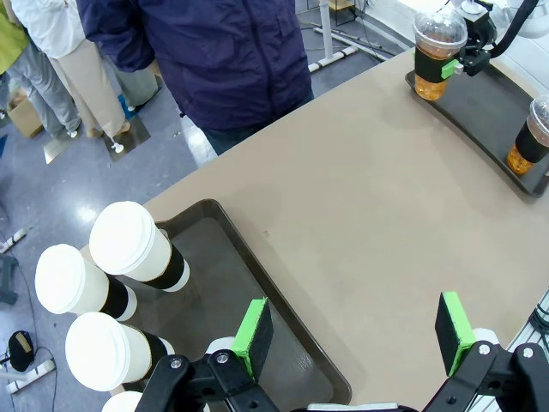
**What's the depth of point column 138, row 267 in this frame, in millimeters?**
331 millimeters

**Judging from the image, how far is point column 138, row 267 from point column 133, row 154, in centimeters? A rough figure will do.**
163 centimeters

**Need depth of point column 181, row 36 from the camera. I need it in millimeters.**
508 millimeters

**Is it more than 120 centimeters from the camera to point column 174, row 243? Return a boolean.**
false

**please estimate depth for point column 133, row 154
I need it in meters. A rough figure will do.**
1.74 meters

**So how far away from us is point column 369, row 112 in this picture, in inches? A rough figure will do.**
23 inches

